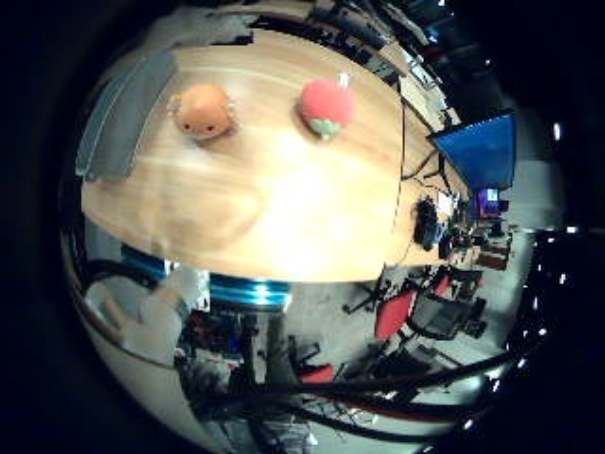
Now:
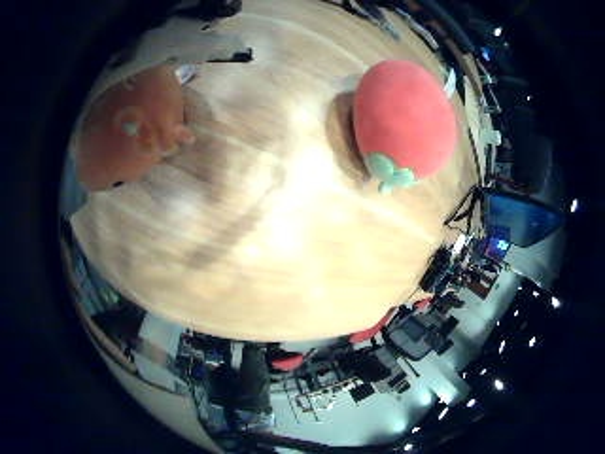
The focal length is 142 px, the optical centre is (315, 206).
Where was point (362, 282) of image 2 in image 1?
[341, 209]
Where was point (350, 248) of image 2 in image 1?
[321, 178]
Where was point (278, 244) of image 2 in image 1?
[278, 174]
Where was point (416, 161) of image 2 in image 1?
[327, 115]
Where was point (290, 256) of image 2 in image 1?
[285, 181]
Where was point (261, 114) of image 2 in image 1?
[263, 117]
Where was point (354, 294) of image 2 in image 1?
[338, 220]
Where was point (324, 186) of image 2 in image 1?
[296, 143]
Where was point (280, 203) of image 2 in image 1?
[276, 152]
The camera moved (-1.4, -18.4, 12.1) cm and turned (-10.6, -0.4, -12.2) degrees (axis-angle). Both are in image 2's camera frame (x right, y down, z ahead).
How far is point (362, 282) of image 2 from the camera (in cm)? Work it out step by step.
Match in image 1: (341, 209)
Lens distortion: too large to triangulate
Depth by eye: about 23.6 cm
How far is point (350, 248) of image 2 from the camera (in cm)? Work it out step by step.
Match in image 1: (321, 178)
Lens distortion: small
With the camera's turn undone = (321, 178) rotated by (10.6, 0.4, 12.2) degrees = (331, 152)
Parallax in y = 152 - 248 = -96 px
Pixels from centre = 152 - 206 = -54 px
Depth = (focal length * move down - pixels from centre * move ahead) / parallax = (142 * (-18.4) - (-54) * 12.1) / (-96) = (-2612.8 - (-653.4)) / (-96) = -1959.4 / (-96) = 20.4 cm
